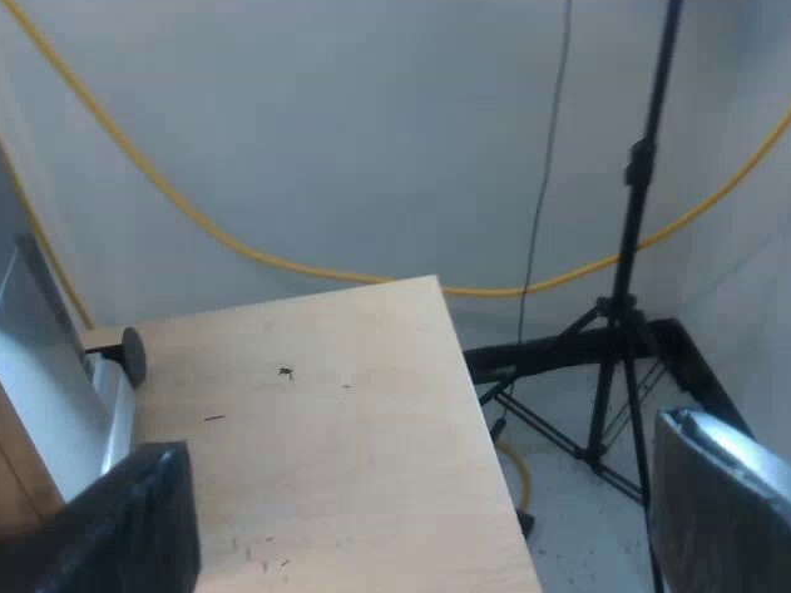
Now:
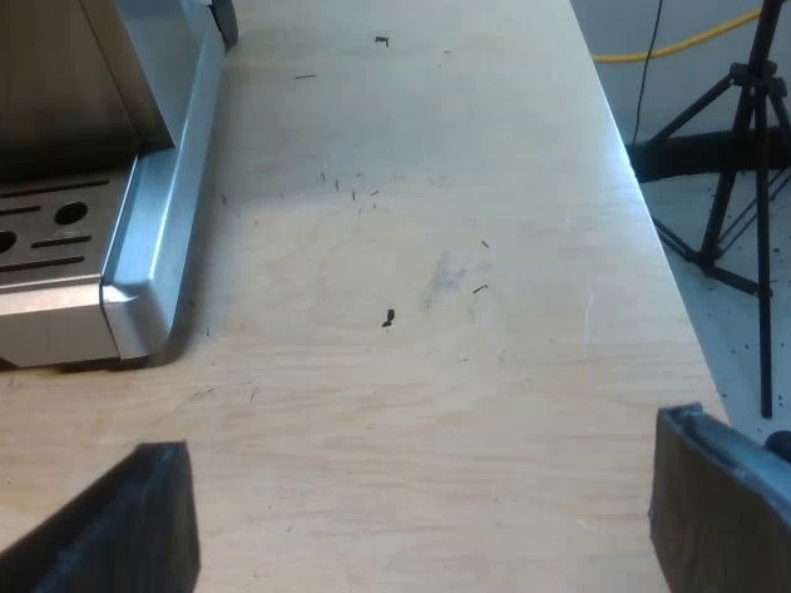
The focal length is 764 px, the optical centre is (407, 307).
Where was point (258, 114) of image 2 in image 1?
hidden
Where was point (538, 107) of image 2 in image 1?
[432, 451]
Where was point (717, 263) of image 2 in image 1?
[602, 460]
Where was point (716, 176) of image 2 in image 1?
[595, 368]
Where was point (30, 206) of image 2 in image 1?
out of view
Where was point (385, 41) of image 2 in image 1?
[289, 374]
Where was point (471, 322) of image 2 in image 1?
out of view
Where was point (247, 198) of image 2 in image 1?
hidden
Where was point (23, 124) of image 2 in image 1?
out of view
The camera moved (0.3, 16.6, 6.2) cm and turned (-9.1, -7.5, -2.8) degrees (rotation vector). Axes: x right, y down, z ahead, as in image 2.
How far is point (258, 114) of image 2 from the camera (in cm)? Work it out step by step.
Match in image 1: hidden, so can't triangulate
Depth by eye ≈ 58.6 cm
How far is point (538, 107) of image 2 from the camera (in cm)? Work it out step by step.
Match in image 1: (432, 451)
Lens distortion: small
Without the rotation = (432, 451) rotated by (9.1, 7.5, 2.8) degrees = (528, 332)
Disparity in y = 332 - 107 = 225 px
Pixels from centre = 332 - 307 = 25 px
Depth = (focal length · move down - pixels from centre · move ahead) / disparity = (764 · 16.6 - 25 · 6.2) / 225 = (12682.4 - 155) / 225 = 12527.4 / 225 = 55.7 cm
